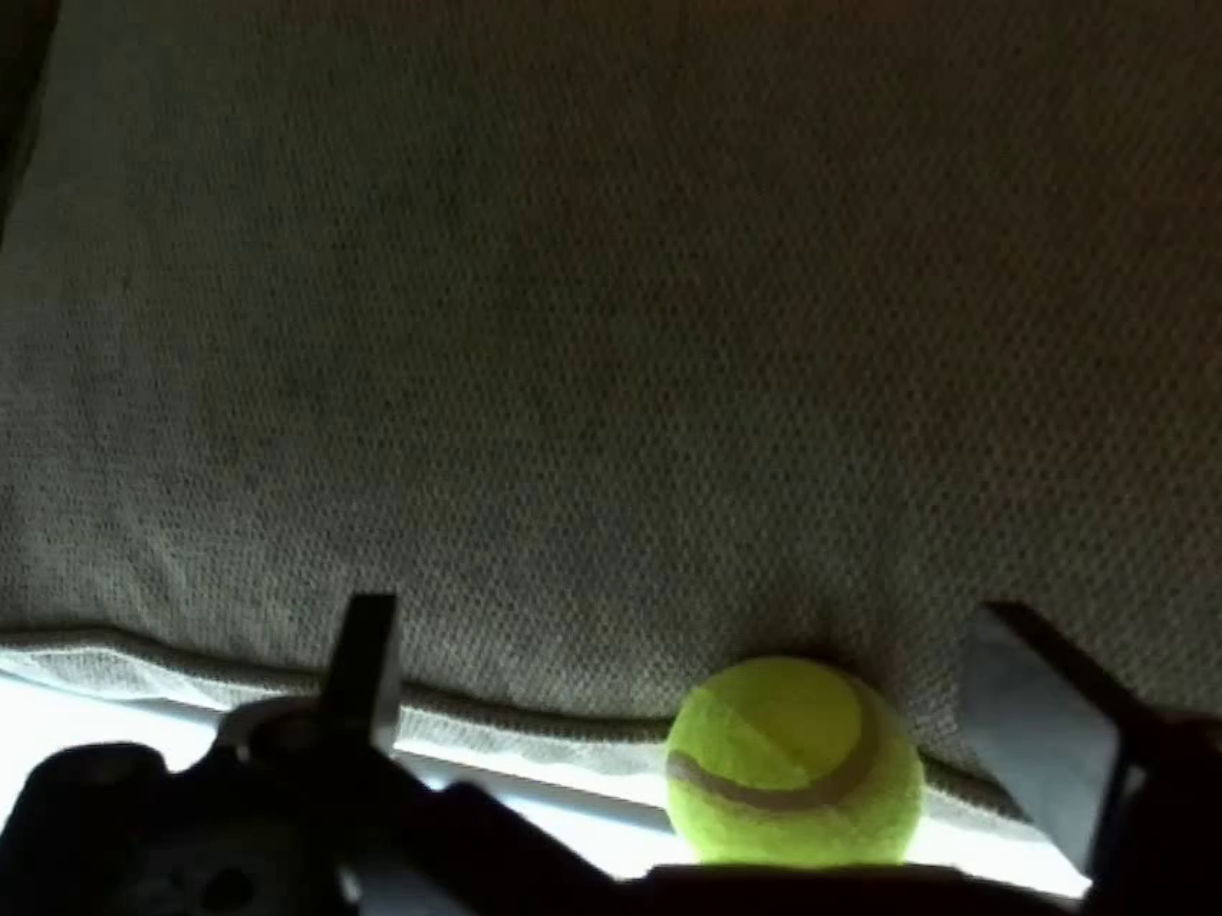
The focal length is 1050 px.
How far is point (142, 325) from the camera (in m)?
0.324
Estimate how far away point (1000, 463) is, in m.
0.231
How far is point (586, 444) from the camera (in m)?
0.265
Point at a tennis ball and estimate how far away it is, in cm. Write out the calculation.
Location: (796, 768)
Edge pixels: (665, 761), (922, 761)
Apparent span = 922 - 665 = 257 px
Actual span: about 6.0 cm
Distance = focal length * actual span / apparent span = 1050 * 6.0 / 257 = 24.5 cm
